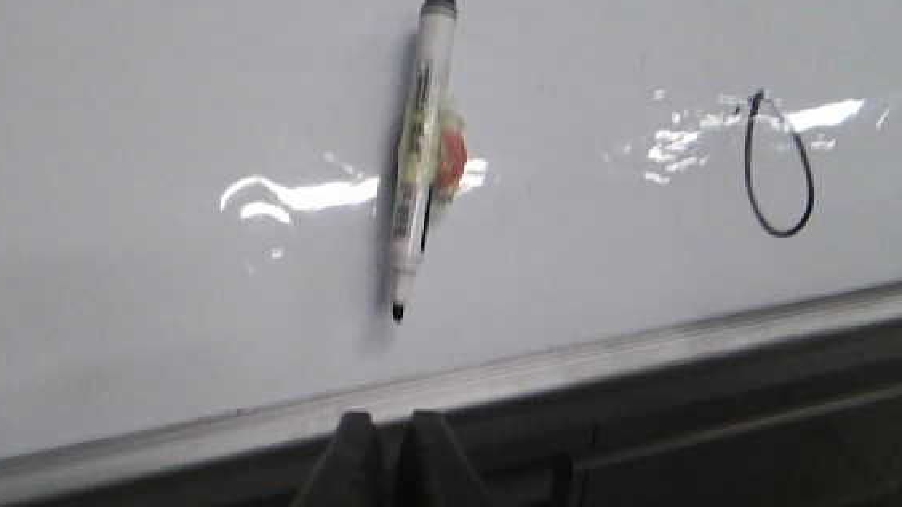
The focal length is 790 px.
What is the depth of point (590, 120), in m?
0.35
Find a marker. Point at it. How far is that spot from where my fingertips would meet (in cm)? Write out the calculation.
Where the fingertips would meet: at (388, 469), depth ≈ 11.6 cm
Marker: at (439, 16), depth ≈ 32.0 cm
Forward = object depth - fingertip depth = 32.0 - 11.6 = 20.4 cm
Right of the fingertips ≈ 2.0 cm
Down from the fingertips ≈ -12.5 cm
Total distance = √(forward² + right² + down²) = √(20.4² + 2.0² + (-12.5)²) = 24.0 cm
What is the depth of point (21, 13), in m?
0.30
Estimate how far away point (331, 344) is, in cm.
32.5
